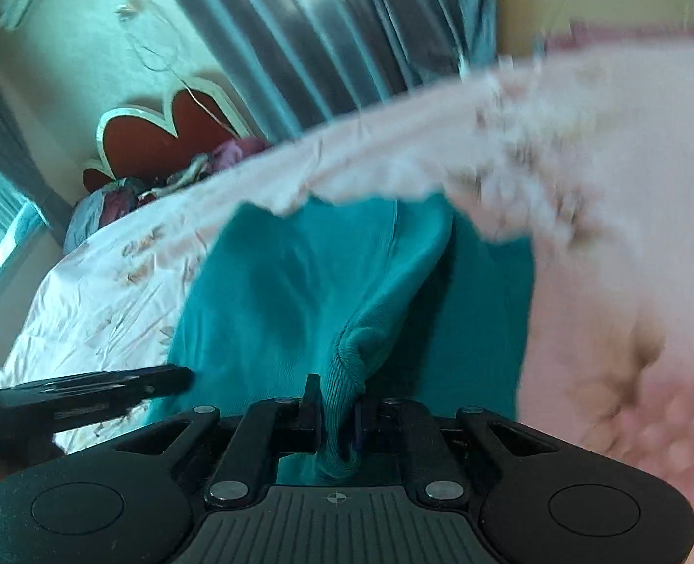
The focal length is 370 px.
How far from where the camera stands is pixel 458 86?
41.7cm

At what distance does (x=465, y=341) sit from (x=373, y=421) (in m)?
0.117

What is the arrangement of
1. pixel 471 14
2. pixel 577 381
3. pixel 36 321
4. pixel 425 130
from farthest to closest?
pixel 471 14 > pixel 36 321 > pixel 425 130 > pixel 577 381

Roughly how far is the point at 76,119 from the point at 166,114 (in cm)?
84.9

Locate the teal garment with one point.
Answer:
[327,281]

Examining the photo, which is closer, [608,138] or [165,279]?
[608,138]

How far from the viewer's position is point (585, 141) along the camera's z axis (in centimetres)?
26.5

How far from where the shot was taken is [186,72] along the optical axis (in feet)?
4.858

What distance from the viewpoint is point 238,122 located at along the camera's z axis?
164.4 centimetres

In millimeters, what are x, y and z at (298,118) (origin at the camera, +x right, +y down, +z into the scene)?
(-217, -749, 1538)

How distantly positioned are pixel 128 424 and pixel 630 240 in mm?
442

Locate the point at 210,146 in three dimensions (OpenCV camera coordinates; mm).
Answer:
(-716, -721, 1742)

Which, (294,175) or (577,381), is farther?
(294,175)

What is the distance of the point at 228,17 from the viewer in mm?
1182

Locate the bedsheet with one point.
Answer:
(607,212)

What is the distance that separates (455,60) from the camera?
1235 mm

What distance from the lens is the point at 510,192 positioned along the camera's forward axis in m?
0.272

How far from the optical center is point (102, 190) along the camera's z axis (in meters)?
1.780

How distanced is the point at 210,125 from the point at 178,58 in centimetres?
41.0
